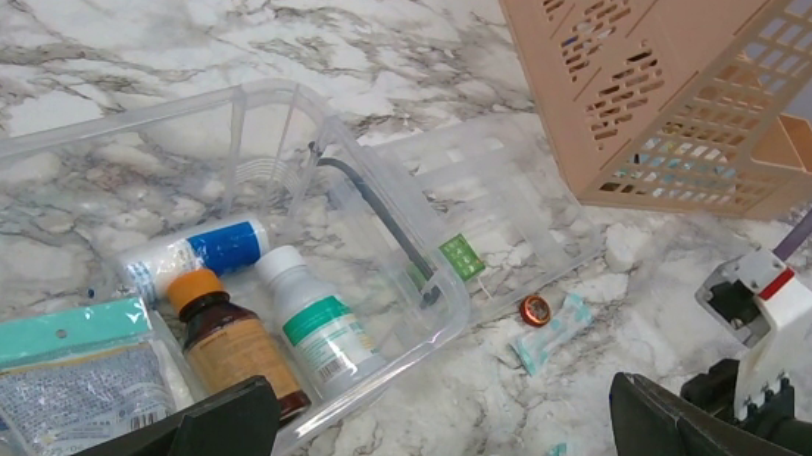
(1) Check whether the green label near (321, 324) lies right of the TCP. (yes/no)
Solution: no
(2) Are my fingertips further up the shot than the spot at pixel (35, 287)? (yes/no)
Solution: No.
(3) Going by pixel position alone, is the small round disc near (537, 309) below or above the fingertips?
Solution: The small round disc near (537, 309) appears above the fingertips in the picture.
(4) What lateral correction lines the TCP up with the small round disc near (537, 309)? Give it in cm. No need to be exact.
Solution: The lateral offset of the small round disc near (537, 309) from the gripper fingertips is 6 centimeters to the right.
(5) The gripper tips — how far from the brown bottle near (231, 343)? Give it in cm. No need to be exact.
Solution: The gap between the jaw tips and the brown bottle near (231, 343) is about 20 centimeters.
